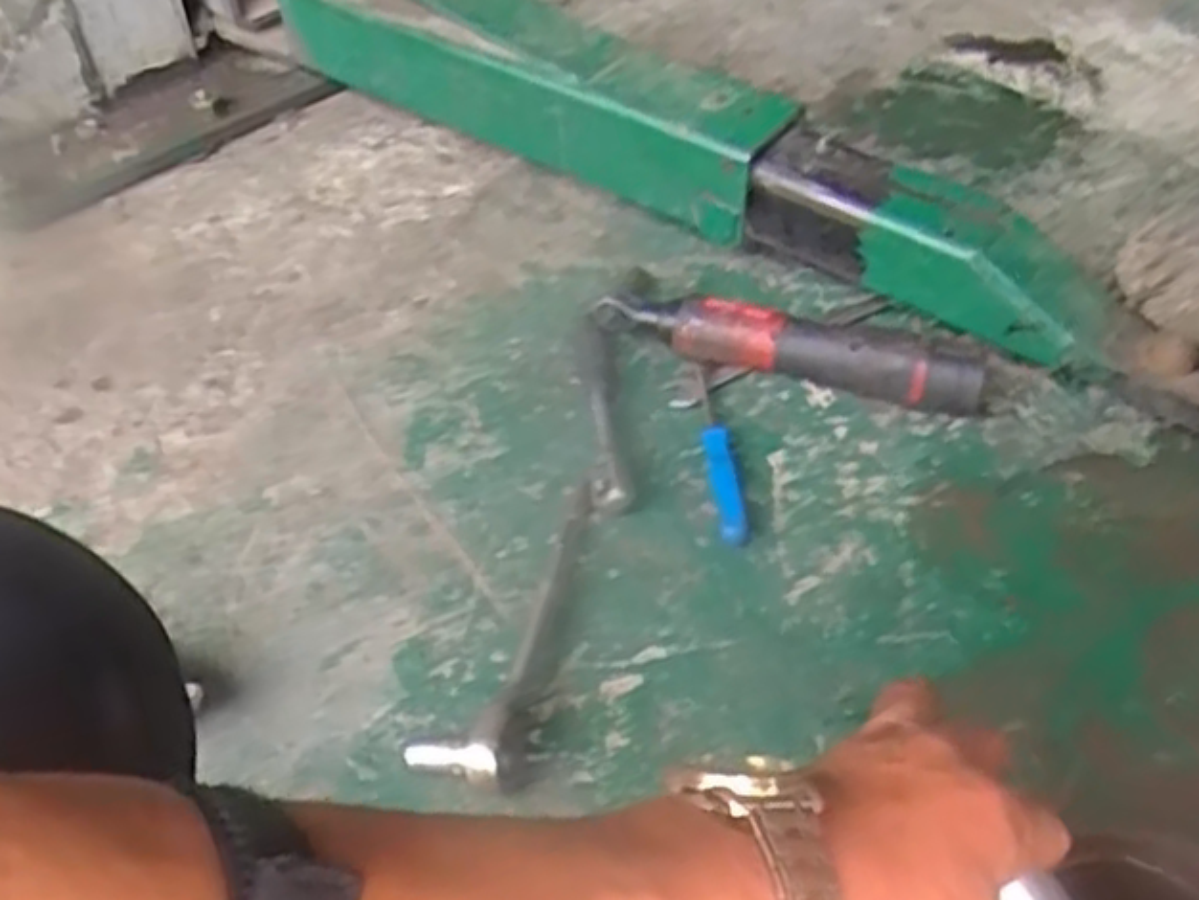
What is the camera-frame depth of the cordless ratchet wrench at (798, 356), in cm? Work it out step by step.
Edges: (602, 306), (986, 387)
True size across the view ≈ 29.7 cm
Size in pixels = √((986 − 602)² + (387 − 306)²) = 392 px
Focal length ≈ 1230 px
Depth = focal length × true size / size in pixels = 1230 × 29.7 / 392 = 93.2 cm
